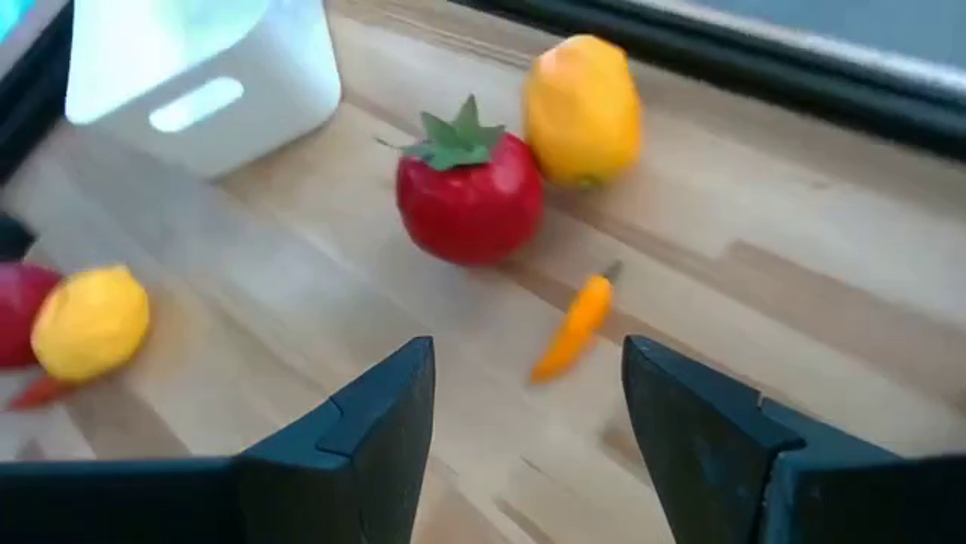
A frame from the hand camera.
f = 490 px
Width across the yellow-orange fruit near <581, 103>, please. 5.2 centimeters
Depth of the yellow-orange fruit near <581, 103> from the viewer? 20.8 centimeters
